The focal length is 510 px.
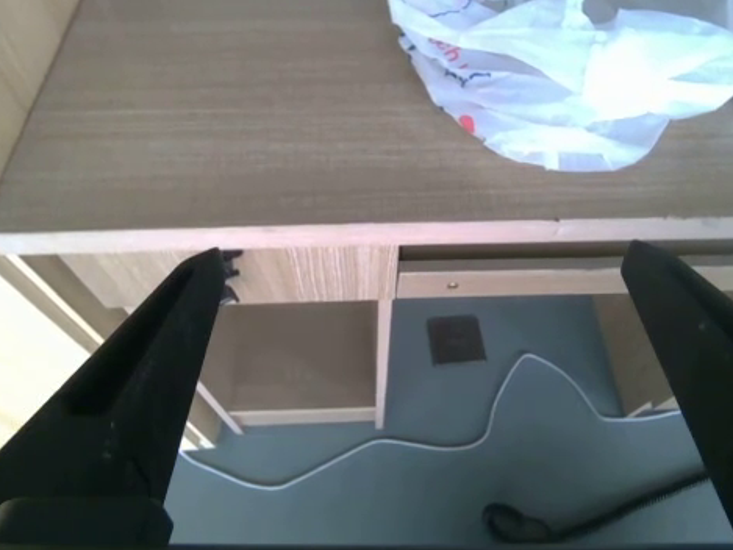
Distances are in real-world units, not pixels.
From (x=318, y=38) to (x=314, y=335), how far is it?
1.851 feet

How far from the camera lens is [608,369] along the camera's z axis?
104.1cm

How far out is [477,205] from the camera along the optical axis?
39.7 centimetres

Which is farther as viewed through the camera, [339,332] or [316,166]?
[339,332]

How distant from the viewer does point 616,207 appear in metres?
0.399

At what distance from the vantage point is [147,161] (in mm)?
418

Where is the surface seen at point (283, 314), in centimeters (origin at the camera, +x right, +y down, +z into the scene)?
(-15.4, 7.8, 97.8)

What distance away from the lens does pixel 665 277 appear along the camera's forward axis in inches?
4.30

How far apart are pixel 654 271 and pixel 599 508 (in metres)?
0.985

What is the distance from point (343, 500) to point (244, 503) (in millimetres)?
180

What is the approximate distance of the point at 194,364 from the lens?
112mm

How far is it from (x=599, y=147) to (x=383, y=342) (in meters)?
0.344

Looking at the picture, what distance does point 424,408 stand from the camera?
1.018 m

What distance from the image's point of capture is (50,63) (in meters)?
0.478

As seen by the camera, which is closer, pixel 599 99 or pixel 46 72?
pixel 599 99

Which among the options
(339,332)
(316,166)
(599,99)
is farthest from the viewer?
(339,332)

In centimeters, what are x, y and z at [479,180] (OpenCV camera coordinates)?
(9.2, -7.5, 41.1)

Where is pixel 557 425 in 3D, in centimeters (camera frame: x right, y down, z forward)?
(38.2, 30.1, 99.8)

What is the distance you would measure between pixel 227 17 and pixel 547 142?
0.346 m

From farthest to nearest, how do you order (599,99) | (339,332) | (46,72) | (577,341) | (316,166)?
1. (577,341)
2. (339,332)
3. (46,72)
4. (316,166)
5. (599,99)

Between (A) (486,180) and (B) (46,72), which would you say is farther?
(B) (46,72)

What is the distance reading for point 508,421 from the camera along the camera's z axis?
1.004 m

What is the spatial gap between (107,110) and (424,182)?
11.15 inches
